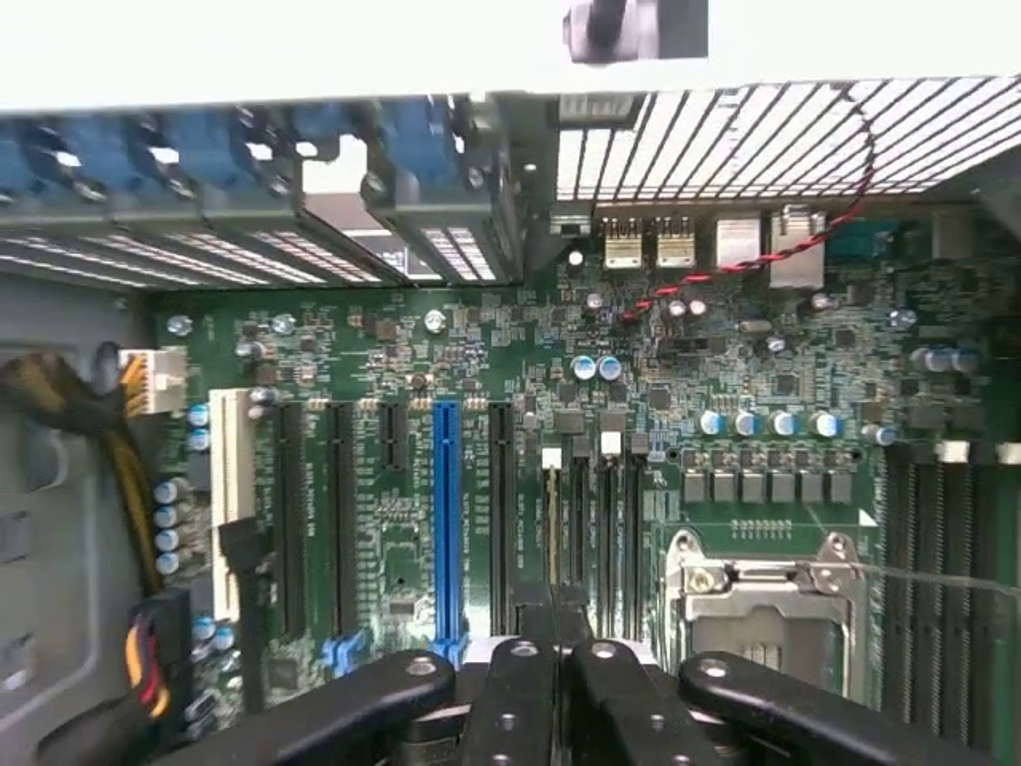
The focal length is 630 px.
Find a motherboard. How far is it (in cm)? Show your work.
Pixel: (431, 450)
Opposite edges: (157, 487), (971, 467)
Apparent size = √((971 − 157)² + (487 − 467)²) = 814 px
True size ≈ 30.1 cm
Depth = focal length × true size ÷ apparent size = 630 × 30.1 ÷ 814 = 23.3 cm
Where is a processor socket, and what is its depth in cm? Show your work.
Pixel: (788, 615)
Opposite edges: (663, 613), (864, 617)
Apparent size = √((864 − 663)² + (617 − 613)²) = 201 px
True size ≈ 7.3 cm
Depth = focal length × true size ÷ apparent size = 630 × 7.3 ÷ 201 = 22.9 cm
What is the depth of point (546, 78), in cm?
8.5
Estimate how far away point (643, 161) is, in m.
0.161
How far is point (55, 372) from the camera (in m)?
0.180
